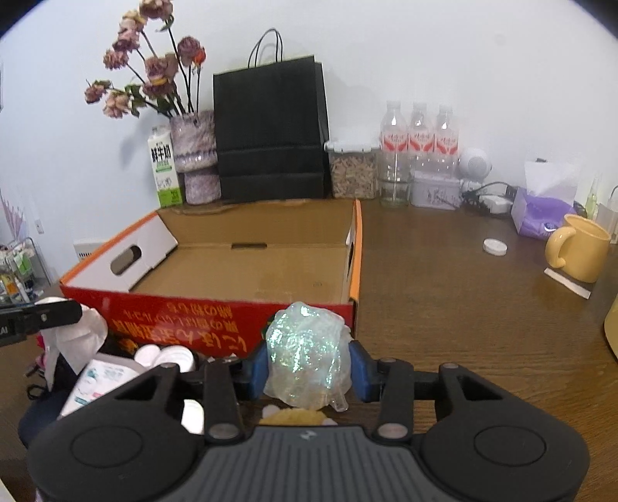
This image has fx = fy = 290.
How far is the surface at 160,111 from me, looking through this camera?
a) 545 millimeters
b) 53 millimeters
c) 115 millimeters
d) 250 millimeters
a
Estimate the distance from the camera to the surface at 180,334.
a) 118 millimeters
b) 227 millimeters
b
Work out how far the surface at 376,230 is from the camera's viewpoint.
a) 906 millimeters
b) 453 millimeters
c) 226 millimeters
b
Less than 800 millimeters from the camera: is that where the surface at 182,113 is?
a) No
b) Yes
b
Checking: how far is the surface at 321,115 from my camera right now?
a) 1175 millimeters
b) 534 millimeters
b
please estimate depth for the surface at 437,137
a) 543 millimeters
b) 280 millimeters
a
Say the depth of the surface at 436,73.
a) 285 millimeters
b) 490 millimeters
b
